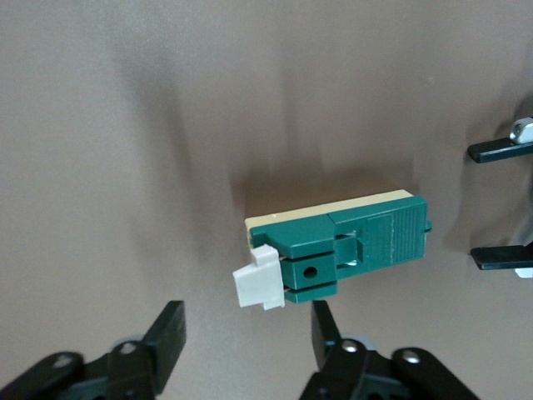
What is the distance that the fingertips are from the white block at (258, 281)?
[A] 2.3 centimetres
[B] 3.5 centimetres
A

